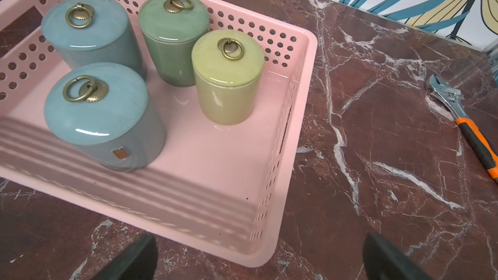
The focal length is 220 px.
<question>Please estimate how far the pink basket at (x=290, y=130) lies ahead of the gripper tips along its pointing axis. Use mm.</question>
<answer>127 mm</answer>
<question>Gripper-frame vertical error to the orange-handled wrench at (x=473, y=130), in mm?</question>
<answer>down 81 mm</answer>
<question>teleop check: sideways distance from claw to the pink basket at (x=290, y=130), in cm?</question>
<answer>right 2.9 cm</answer>
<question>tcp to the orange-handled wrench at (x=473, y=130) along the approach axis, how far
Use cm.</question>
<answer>24.4 cm</answer>
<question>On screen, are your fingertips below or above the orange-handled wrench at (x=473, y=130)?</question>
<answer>below</answer>
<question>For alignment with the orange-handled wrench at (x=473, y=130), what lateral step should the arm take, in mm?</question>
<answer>right 337 mm</answer>
